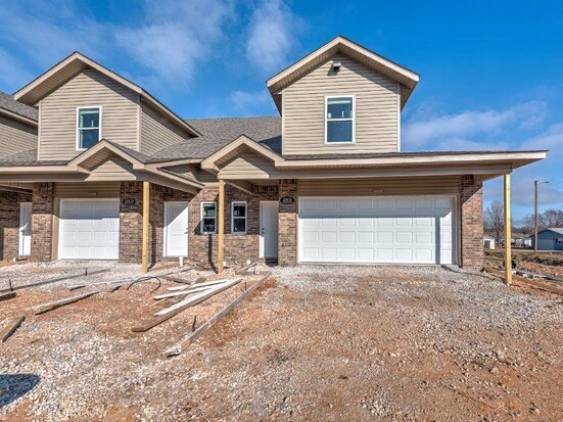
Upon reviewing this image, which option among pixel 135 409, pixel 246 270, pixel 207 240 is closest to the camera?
pixel 135 409

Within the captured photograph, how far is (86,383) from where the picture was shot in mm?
3307

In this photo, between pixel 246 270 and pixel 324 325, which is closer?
pixel 324 325

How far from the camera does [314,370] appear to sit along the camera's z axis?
343 centimetres

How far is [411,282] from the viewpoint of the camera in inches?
303

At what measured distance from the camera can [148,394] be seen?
3.08 m

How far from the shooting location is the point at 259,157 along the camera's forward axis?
9.10 meters

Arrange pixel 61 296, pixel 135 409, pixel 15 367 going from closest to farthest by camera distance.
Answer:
pixel 135 409
pixel 15 367
pixel 61 296

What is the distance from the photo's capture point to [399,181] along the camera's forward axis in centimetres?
996

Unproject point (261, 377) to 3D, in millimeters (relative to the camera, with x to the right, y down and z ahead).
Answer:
(-212, 1767, 3321)

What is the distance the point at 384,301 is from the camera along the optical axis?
19.7ft

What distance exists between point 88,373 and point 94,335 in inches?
47.4

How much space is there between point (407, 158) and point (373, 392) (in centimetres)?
657

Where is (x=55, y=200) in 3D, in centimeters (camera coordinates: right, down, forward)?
(-817, -37, 1167)

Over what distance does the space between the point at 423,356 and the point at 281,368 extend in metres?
1.73

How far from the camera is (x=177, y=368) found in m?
3.58

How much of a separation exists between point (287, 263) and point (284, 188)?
8.09 ft

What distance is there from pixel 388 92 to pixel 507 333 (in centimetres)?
785

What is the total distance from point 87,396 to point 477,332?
192 inches

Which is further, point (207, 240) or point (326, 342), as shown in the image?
point (207, 240)

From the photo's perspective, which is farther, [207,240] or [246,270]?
[207,240]

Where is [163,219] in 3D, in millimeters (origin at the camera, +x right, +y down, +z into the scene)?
(-4317, 299, 11693)

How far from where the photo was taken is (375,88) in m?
9.95
